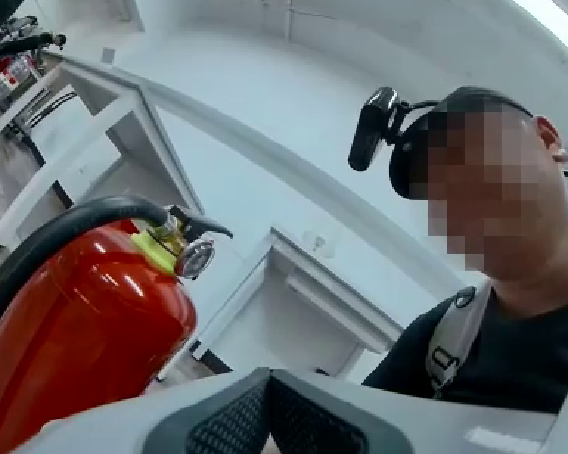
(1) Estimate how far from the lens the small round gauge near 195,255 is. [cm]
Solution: 15.0 centimetres
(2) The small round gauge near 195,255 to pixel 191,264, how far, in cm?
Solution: 0.7 centimetres
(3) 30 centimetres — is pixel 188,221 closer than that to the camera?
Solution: Yes
